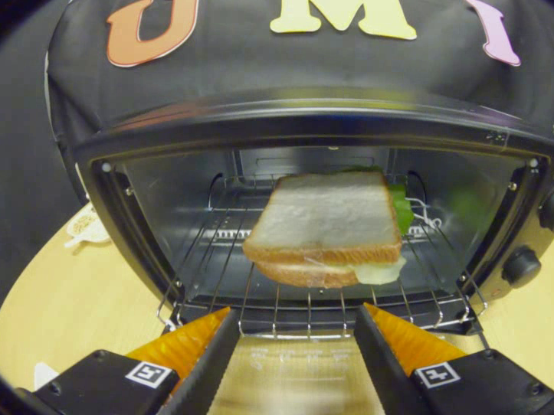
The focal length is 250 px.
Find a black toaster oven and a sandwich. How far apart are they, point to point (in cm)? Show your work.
Black toaster oven: at (182, 168), depth ≈ 18.4 cm
Sandwich: at (322, 242), depth ≈ 15.1 cm
Difference across the image ≈ 12.6 cm
Depth difference = 18.4 - 15.1 = 3.3 cm
Distance = √(difference across the image² + depth difference²) = √(12.6² + 3.3²) = 13.0 cm
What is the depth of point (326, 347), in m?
0.176
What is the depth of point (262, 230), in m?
0.166
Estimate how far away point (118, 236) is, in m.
0.130
